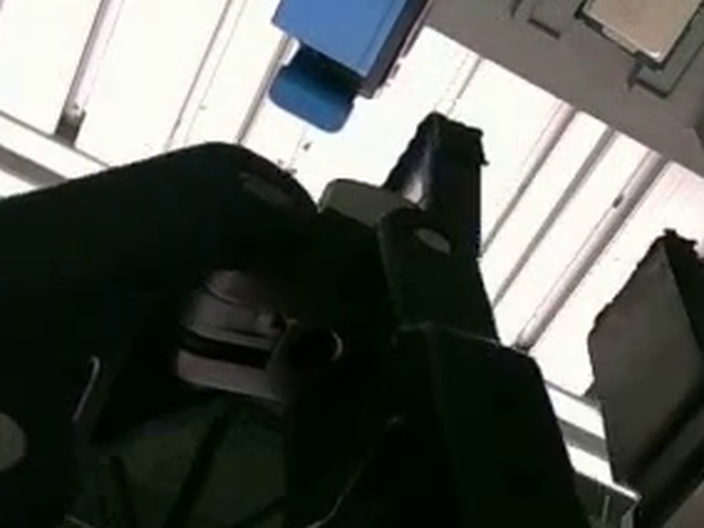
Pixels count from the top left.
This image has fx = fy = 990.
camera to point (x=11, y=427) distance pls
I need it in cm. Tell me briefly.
Somewhere near 7.3 centimetres.

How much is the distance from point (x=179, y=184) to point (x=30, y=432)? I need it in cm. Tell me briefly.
Roughly 3.8 centimetres.

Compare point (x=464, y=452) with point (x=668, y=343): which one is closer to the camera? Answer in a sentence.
Point (x=464, y=452) is closest.

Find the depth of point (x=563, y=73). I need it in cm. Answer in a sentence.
It's roughly 34.1 centimetres from the lens.

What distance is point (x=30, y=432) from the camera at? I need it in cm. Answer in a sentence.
I'd estimate 7.4 centimetres.

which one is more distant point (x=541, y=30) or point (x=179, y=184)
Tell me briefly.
Farther: point (x=541, y=30)

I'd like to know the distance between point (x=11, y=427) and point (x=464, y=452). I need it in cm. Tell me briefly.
3.4 centimetres or so.

